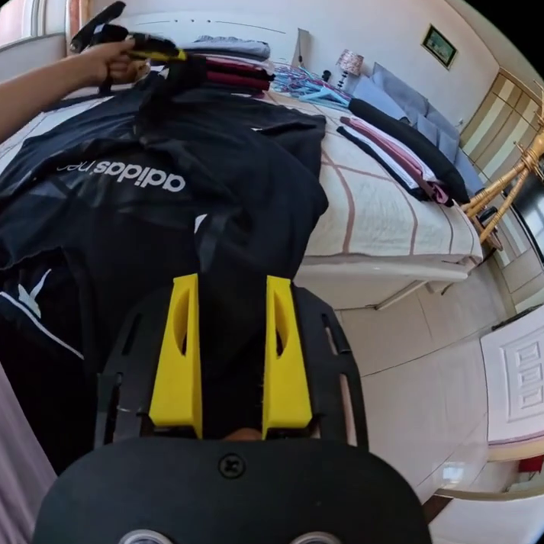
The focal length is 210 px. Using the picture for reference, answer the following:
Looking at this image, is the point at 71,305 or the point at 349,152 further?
the point at 349,152

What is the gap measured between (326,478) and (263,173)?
29.4cm

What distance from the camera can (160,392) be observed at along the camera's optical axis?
2.15 inches

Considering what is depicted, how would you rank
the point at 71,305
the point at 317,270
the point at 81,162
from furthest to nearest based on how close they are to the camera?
the point at 317,270 → the point at 81,162 → the point at 71,305

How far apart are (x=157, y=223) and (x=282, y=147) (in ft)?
0.73

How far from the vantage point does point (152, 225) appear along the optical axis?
19.8cm

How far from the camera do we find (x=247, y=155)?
10.87 inches

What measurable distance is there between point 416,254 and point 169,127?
51.5cm

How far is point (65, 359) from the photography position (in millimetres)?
116

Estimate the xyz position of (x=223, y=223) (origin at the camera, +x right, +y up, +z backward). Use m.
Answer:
(-0.049, 0.052, -0.217)

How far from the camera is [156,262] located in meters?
0.18

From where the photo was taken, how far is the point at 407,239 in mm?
394

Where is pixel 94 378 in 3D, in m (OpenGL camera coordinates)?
(-0.144, -0.084, -0.119)

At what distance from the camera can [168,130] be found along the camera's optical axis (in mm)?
263

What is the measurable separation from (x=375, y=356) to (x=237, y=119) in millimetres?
959

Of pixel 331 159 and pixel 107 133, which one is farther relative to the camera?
pixel 331 159

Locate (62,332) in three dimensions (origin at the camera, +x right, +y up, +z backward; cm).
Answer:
(-18.2, -4.6, -12.2)

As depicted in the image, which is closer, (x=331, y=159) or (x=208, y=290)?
(x=208, y=290)

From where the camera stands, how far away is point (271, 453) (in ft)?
0.13

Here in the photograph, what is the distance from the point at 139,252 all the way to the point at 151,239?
0.058ft

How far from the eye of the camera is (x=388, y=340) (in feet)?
2.99

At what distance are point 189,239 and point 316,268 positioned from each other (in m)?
0.23

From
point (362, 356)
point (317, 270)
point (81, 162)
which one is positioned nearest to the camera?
point (81, 162)
